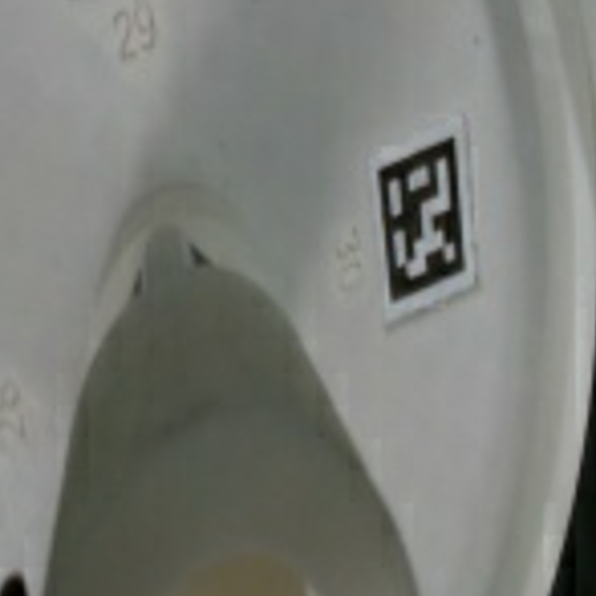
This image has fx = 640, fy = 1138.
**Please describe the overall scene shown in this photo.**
The photo is a close, slightly blurry view of a pale, round-edged surface with faint numbers marked on it. A smooth grey-green form that narrows towards its top occupies the lower part of the view. A black-and-white square marker is attached to the pale surface on the right.

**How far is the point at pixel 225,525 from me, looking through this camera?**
Approx. 6.4cm.

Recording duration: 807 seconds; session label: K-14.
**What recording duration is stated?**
807 seconds

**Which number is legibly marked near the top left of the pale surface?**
The number 29 is marked there.

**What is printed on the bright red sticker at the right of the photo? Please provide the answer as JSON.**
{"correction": "The sticker is white rather than red.", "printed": "a black square marker with a blocky white pattern"}

